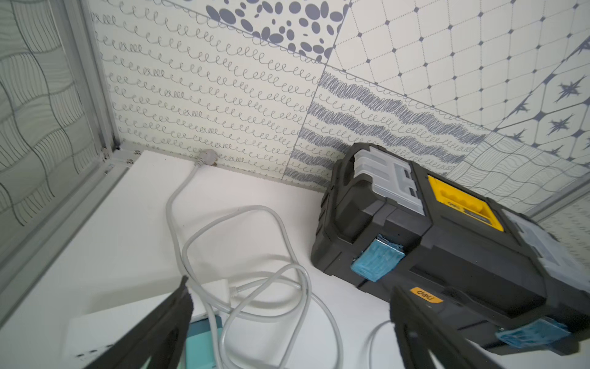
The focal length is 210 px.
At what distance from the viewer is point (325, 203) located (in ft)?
1.45

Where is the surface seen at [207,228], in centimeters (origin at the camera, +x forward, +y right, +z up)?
(37.0, -15.2, -8.0)

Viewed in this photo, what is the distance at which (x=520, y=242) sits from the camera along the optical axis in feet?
1.00

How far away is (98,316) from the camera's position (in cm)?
21.7

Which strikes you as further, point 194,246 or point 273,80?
point 273,80

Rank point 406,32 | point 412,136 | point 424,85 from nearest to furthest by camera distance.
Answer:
point 406,32 < point 424,85 < point 412,136

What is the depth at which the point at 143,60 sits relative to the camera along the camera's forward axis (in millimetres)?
376

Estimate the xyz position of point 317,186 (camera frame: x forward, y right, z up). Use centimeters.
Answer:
(55.0, 6.7, -1.6)

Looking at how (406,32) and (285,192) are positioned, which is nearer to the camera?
(406,32)

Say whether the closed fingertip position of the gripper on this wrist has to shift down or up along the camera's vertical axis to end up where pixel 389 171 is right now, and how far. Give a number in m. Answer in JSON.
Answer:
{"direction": "up", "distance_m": 0.065}

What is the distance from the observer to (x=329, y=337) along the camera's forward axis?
307mm

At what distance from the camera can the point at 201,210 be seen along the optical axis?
0.40 metres

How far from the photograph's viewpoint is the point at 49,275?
26.5 cm

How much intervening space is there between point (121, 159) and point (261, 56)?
365 mm

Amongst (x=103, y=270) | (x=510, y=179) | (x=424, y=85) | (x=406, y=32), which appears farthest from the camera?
(x=510, y=179)

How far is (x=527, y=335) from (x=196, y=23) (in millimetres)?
657

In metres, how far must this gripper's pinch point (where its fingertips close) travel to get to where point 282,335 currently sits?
0.25

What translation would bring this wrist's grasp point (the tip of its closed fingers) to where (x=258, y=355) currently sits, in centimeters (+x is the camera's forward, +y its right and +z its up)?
(17.3, -4.4, -16.3)

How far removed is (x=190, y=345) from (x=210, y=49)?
0.41 metres

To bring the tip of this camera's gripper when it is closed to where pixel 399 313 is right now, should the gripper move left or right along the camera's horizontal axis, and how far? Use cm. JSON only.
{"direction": "right", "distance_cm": 4.6}

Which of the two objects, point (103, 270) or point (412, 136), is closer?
point (103, 270)

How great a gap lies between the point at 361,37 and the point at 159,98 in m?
0.40

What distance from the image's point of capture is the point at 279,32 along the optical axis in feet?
1.13

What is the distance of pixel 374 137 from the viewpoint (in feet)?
1.50

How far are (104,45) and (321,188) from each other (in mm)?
510

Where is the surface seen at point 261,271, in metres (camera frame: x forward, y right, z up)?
(0.349, -0.053, -0.143)
